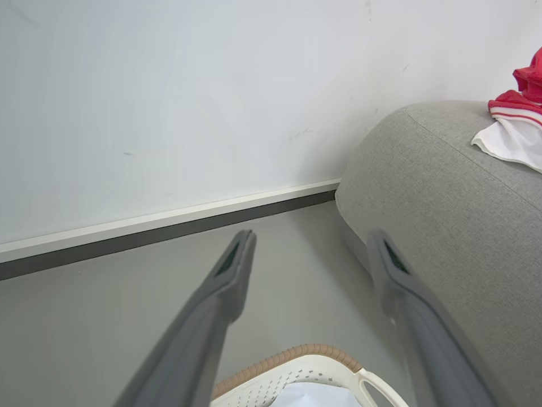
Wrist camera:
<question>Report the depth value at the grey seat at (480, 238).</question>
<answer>316 mm.</answer>
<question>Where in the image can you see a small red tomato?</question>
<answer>Small red tomato not visible.</answer>
